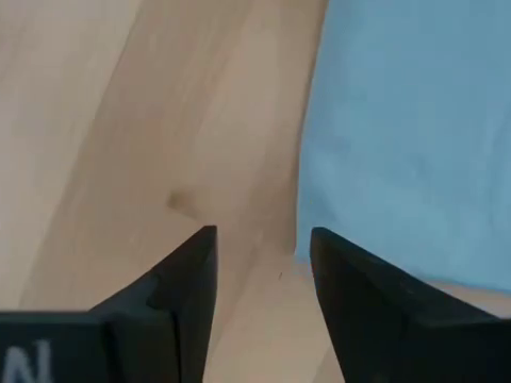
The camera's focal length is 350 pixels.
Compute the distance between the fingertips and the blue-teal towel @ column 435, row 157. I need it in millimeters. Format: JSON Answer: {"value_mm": 98}
